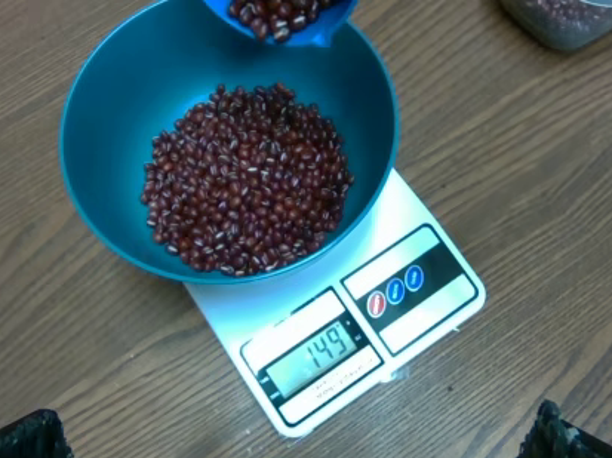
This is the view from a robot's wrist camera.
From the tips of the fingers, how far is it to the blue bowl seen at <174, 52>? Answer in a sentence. The blue bowl seen at <174, 52> lies roughly 25.8 centimetres from the fingertips.
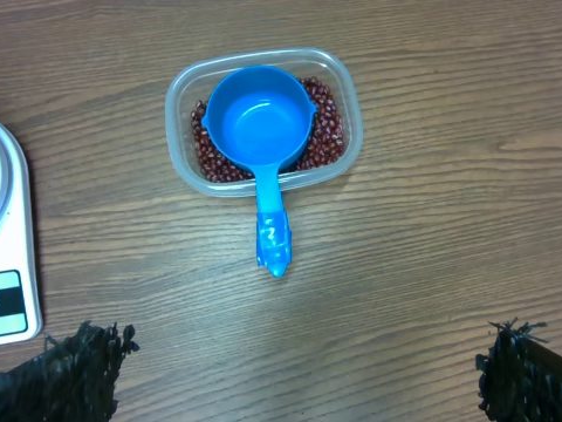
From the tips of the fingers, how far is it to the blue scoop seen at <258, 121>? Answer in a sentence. The blue scoop seen at <258, 121> lies roughly 28.9 centimetres from the fingertips.
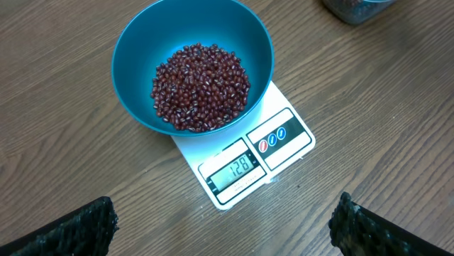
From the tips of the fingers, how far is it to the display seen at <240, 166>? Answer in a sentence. The display seen at <240, 166> lies roughly 19.4 centimetres from the fingertips.
